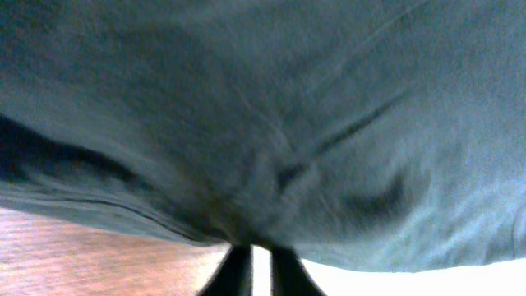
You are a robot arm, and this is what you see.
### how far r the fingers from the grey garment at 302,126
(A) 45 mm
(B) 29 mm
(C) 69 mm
A

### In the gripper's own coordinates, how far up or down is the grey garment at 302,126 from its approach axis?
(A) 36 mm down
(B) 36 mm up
B

